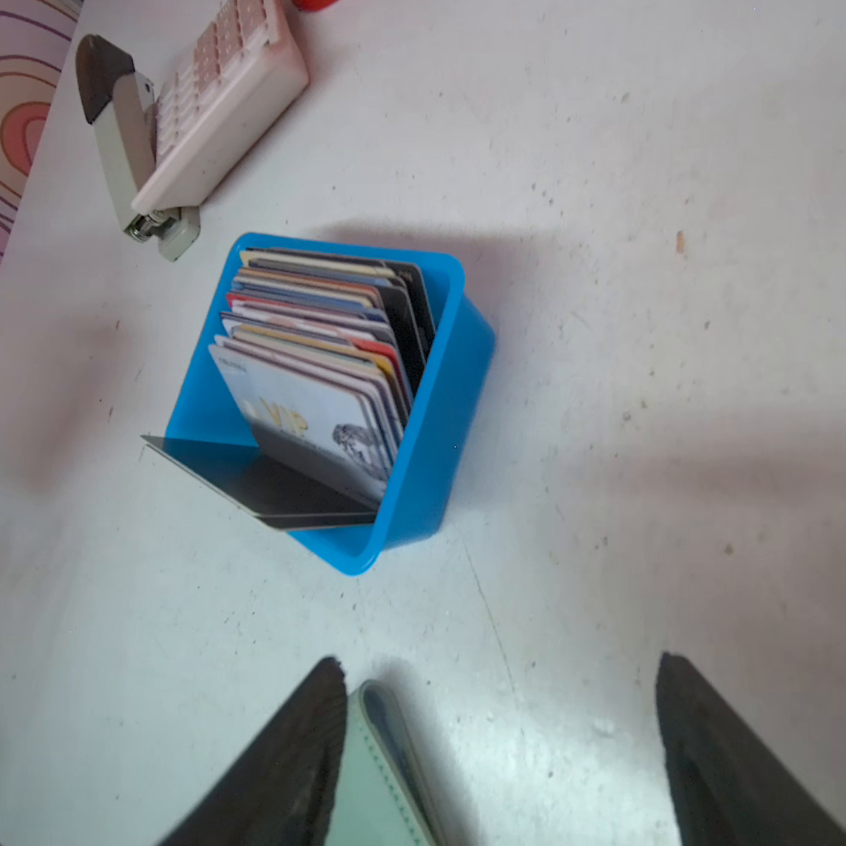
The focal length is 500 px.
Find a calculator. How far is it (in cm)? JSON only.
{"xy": [240, 77], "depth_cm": 24.5}
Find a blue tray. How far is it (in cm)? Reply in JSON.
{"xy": [206, 418], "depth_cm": 21.1}
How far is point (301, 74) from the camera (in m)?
0.28
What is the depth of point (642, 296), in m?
0.16
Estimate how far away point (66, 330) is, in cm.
39.4
